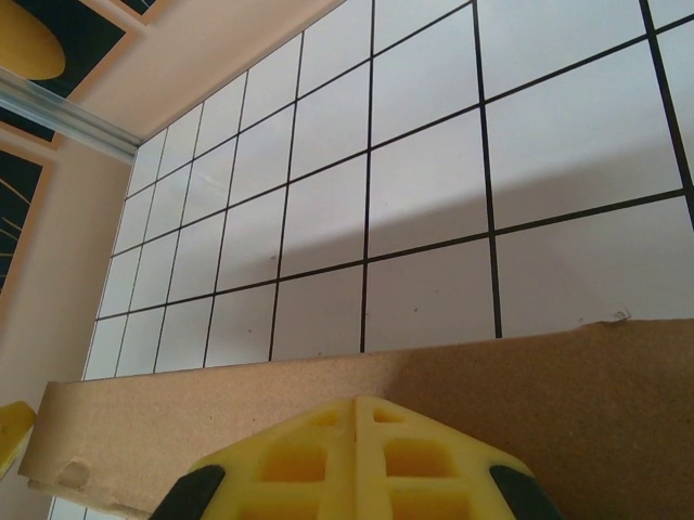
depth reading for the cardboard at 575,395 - 8 centimeters
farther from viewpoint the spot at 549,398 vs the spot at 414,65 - The spot at 414,65
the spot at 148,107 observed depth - 69 centimeters
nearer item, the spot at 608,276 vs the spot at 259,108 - The spot at 608,276
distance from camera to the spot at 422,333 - 28 centimeters
